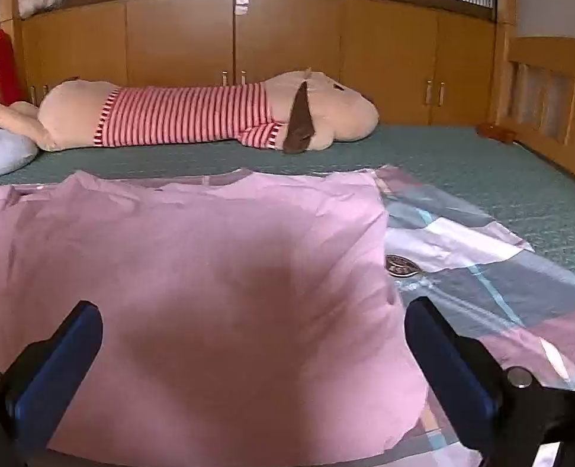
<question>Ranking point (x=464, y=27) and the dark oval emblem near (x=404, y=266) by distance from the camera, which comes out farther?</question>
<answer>point (x=464, y=27)</answer>
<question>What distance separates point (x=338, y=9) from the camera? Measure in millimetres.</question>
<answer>1027 mm</answer>
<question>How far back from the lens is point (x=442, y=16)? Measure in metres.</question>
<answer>1.068 m</answer>
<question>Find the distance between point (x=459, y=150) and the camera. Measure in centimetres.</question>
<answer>99.4 cm</answer>
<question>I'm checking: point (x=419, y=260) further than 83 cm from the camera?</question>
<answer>no</answer>
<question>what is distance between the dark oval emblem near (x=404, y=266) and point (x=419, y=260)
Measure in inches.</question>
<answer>1.2 in</answer>
